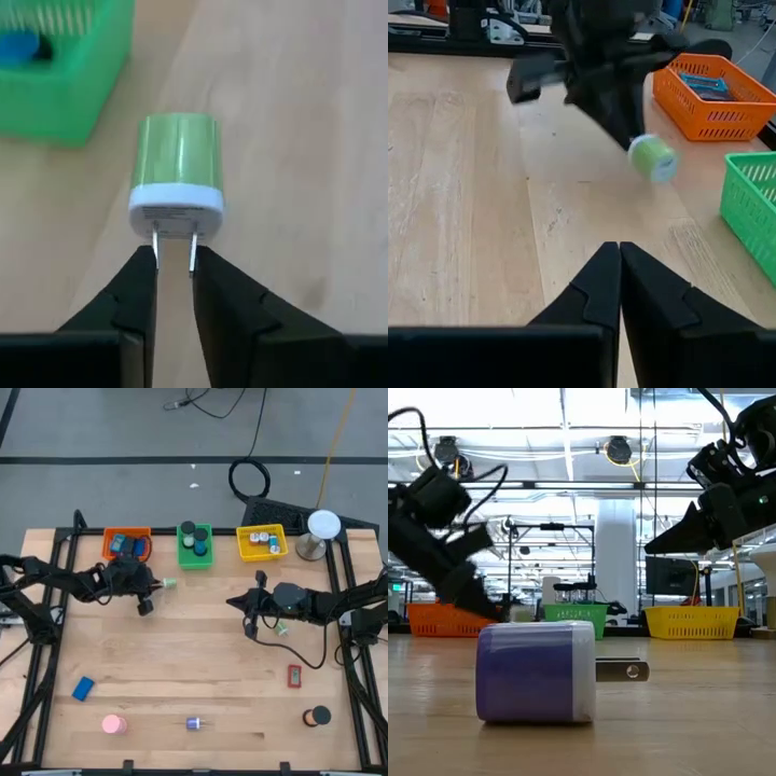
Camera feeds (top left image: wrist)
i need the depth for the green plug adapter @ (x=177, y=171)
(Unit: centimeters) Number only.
9.8
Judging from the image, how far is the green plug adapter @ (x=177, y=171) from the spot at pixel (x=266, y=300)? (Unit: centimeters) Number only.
4.2
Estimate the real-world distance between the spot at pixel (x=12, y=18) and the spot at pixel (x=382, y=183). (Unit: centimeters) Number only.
23.3
